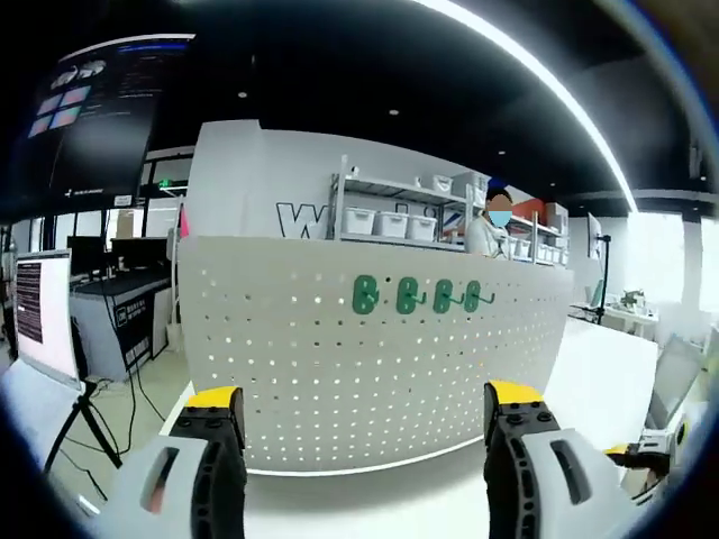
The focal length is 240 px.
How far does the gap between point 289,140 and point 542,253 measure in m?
3.860

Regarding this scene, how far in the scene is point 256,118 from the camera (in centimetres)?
214.0

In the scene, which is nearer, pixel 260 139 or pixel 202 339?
pixel 202 339

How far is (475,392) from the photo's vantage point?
33.8cm

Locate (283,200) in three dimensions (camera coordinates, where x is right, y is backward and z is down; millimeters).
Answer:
(-893, -2536, -875)

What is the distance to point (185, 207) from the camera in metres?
2.045

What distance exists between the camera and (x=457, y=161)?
2994mm

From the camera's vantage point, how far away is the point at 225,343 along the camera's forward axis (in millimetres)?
234

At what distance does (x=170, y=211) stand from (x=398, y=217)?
10.327ft

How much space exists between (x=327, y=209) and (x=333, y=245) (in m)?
2.586

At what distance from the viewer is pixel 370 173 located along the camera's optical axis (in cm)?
277.8

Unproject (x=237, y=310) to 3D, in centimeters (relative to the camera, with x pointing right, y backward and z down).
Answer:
(-13.6, -23.4, 3.7)

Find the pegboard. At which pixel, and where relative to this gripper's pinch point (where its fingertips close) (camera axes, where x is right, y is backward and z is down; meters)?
(337, 371), offset (-0.026, -0.146, 0.063)

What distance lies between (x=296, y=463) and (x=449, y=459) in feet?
0.914

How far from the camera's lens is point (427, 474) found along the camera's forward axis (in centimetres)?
29.6

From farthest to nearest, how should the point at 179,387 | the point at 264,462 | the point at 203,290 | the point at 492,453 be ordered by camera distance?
the point at 179,387, the point at 264,462, the point at 203,290, the point at 492,453

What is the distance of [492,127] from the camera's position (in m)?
2.020

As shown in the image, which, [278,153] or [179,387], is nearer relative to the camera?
[179,387]
